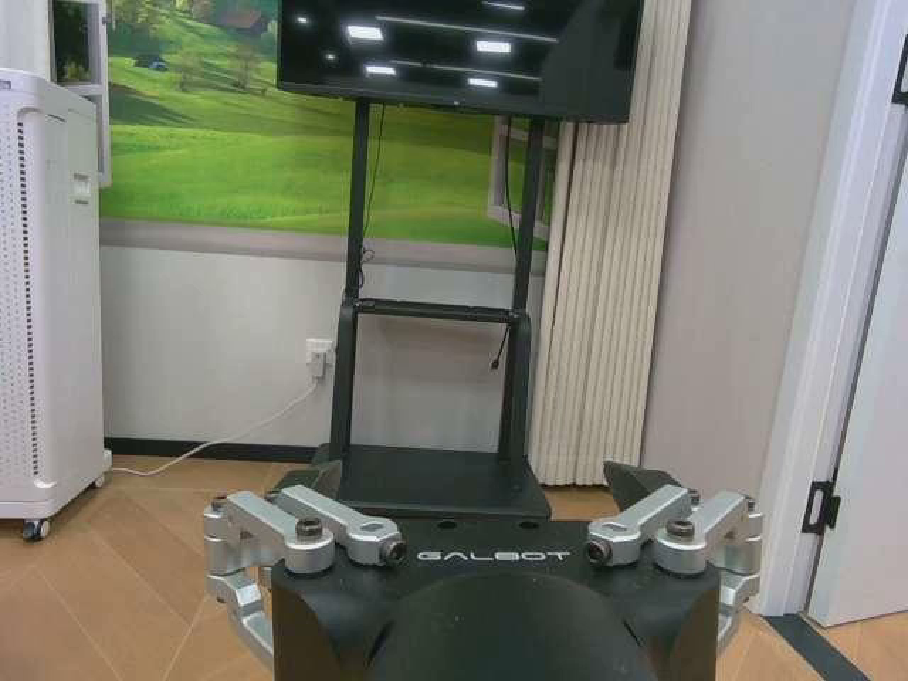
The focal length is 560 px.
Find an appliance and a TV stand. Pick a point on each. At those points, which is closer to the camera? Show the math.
Appliance: at (51, 300), depth ≈ 126.8 cm
TV stand: at (433, 480), depth ≈ 166.2 cm
Depths: 126.8 < 166.2
Closer: appliance
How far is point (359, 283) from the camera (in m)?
1.69
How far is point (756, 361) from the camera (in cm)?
133.8
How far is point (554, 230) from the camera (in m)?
1.72
